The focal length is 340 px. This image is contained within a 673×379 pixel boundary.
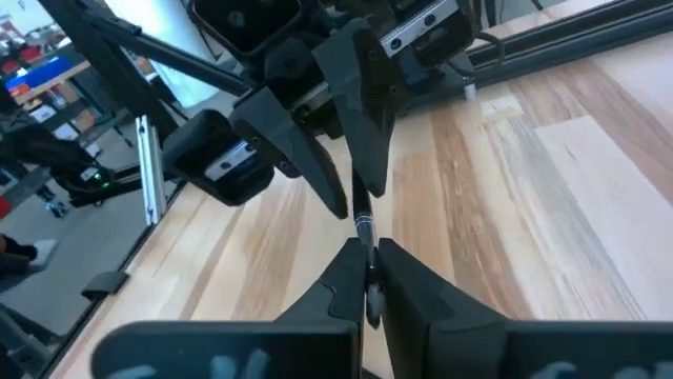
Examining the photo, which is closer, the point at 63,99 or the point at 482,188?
the point at 482,188

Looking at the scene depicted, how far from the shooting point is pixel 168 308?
0.314 metres

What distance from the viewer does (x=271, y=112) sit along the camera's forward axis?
16.8 centimetres

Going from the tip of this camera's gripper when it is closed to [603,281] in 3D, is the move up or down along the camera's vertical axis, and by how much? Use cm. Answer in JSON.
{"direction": "down", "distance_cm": 3.2}

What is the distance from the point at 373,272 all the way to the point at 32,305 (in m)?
0.523

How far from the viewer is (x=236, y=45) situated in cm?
18.3

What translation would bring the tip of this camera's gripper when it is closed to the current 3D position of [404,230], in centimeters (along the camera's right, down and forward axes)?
(4.3, 1.3, 16.5)

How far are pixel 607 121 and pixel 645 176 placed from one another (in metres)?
0.069

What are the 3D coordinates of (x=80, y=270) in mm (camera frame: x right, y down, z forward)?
(-336, 103, 443)

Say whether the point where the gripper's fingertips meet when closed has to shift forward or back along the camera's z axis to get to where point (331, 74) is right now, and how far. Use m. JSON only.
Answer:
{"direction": "forward", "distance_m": 0.049}

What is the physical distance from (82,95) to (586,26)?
4327mm

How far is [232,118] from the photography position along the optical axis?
0.574ft

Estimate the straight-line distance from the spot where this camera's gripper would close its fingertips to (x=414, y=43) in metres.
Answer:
0.131

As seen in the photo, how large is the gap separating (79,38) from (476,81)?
473 millimetres

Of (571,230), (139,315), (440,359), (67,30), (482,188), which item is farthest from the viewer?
(67,30)

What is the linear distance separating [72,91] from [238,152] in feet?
13.957

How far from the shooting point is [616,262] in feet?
0.629

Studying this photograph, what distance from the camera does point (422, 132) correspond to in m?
0.368

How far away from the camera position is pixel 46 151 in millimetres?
541

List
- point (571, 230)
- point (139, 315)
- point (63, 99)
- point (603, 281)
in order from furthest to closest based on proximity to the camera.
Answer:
point (63, 99) > point (139, 315) > point (571, 230) > point (603, 281)

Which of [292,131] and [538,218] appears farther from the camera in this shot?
[538,218]

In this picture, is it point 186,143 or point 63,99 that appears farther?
point 63,99

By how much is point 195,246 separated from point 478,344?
14.87 inches

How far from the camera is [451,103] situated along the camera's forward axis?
1.268 feet

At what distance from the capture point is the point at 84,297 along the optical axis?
0.386 meters

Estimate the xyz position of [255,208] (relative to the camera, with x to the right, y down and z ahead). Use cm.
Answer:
(-9.2, 2.0, 38.5)

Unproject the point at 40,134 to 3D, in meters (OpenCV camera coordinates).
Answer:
(-0.468, -0.089, 0.534)
